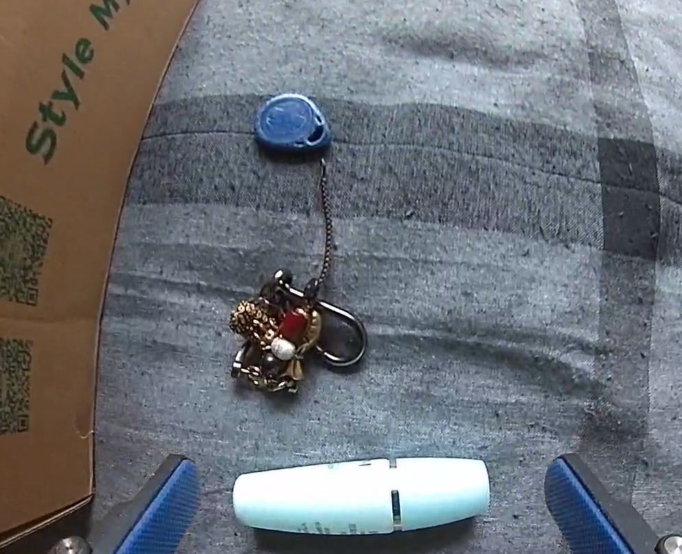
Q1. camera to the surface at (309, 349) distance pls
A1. About 15.3 centimetres

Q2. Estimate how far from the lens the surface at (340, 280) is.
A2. About 15.6 centimetres

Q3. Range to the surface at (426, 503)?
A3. About 11.8 centimetres

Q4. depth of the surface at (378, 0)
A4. About 17.9 centimetres

